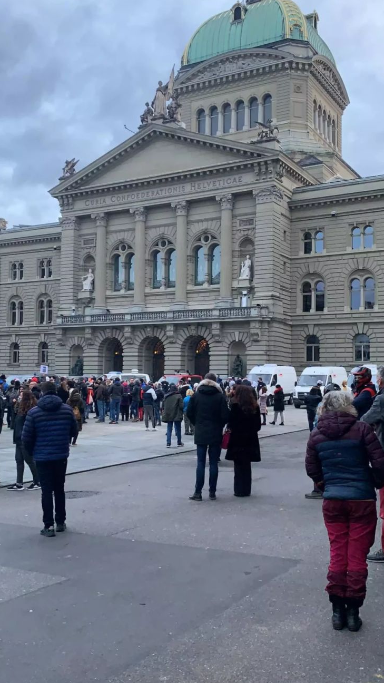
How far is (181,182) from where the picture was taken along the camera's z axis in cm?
5367

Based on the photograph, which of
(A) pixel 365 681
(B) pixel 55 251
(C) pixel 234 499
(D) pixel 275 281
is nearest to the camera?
(A) pixel 365 681

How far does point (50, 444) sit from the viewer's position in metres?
9.14

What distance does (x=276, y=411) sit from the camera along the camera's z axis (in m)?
29.7

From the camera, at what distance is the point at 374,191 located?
164 ft

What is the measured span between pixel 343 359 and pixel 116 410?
25.6 m

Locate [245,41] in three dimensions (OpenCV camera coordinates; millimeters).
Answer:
(5035, -28463, 65791)

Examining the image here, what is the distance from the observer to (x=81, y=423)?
21.8 m

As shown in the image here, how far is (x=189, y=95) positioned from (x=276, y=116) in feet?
31.9

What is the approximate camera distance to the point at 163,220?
2174 inches

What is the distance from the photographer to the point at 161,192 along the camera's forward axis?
54783 millimetres

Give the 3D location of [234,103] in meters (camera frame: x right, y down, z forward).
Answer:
(3.92, -22.22, 64.55)

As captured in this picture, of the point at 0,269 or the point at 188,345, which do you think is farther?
the point at 0,269

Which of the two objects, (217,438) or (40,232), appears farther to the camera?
(40,232)

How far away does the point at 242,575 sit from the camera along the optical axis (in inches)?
277

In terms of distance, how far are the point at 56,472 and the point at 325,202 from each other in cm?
4633

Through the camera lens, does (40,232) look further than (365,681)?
Yes

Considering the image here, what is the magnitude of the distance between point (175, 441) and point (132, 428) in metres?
5.53

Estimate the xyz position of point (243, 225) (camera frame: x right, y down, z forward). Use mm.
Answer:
(3869, -8683, 51890)

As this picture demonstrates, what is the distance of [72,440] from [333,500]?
51.2ft

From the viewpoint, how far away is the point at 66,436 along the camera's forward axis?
924 centimetres

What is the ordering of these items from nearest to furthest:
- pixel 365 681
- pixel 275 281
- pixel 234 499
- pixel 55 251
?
1. pixel 365 681
2. pixel 234 499
3. pixel 275 281
4. pixel 55 251

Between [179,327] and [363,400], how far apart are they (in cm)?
4177
